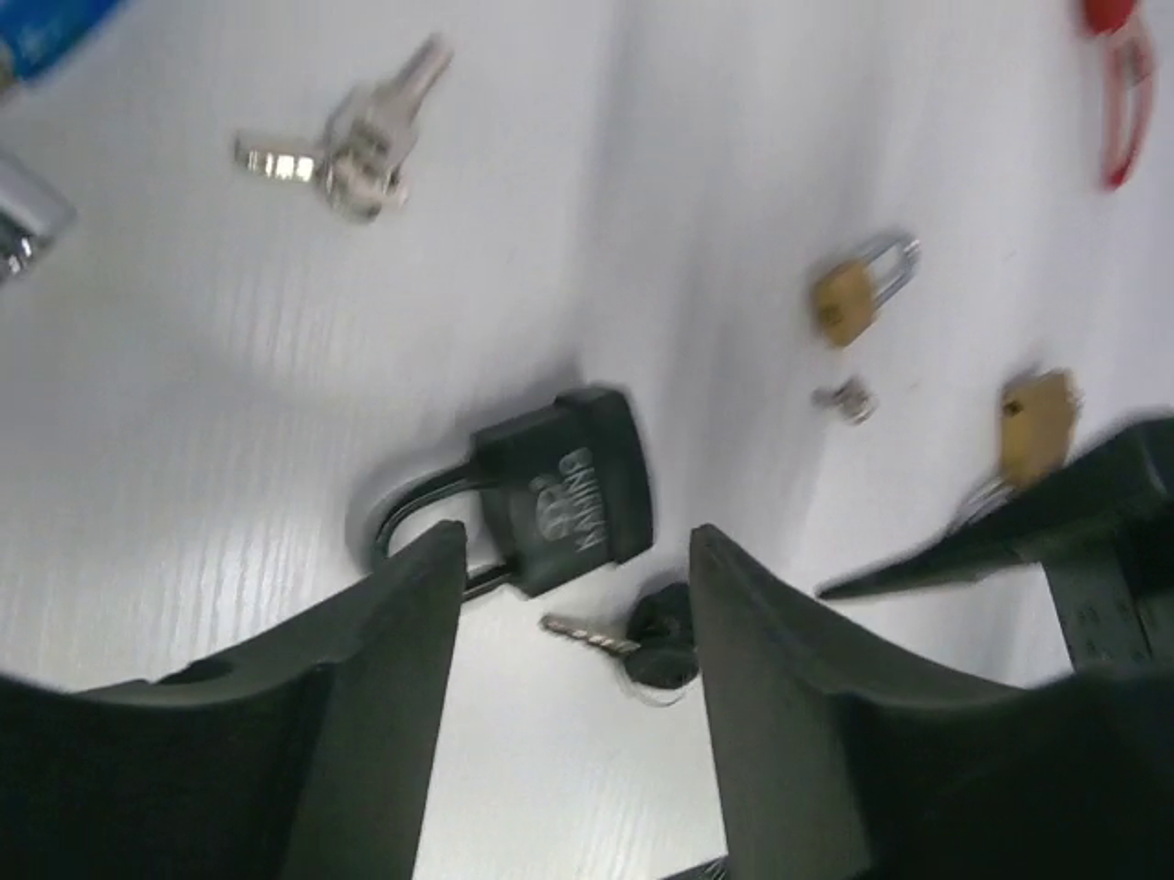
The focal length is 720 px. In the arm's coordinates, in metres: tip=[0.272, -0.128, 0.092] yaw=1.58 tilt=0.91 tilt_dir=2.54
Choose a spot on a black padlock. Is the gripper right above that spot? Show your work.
Black padlock: at (556, 472)
Going straight down, the gripper lands at: (438, 482)
Error right in the image: about 0.030 m
Error up in the image: about 0.003 m
Image right, in the arm's axes = (cos(yaw), sin(yaw)) = (cos(1.58), sin(1.58)) = (-0.009, 1.000)
Image up, in the arm's axes = (-sin(yaw), cos(yaw)) = (-1.000, -0.009)
Move = error right * image right + error up * image up = 0.030 * (-0.009, 1.000) + 0.003 * (-1.000, -0.009) = (-0.003, 0.030) m
Goal = tip + move = (0.272, -0.128) + (-0.003, 0.030) = (0.269, -0.098) m
Distance to move = sqrt((-0.003)^2 + 0.030^2) = 0.030 m
Lined up (within 0.02 m)? 0.030 >= 0.02, so no
